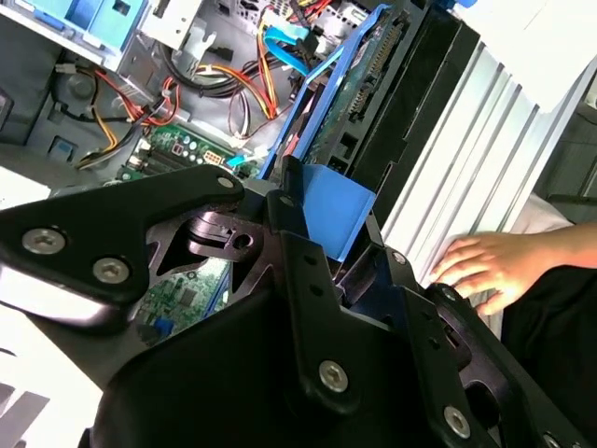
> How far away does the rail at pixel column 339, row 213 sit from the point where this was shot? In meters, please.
approx. 0.131 meters
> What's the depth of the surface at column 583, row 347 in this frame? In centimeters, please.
approx. 67.0 centimeters
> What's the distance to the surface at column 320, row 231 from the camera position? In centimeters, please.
approx. 13.1 centimeters
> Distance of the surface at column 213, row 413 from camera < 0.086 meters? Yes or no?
yes
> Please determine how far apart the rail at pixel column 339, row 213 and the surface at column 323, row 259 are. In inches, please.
approx. 1.6 inches
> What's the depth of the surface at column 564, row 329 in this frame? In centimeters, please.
approx. 72.0 centimeters
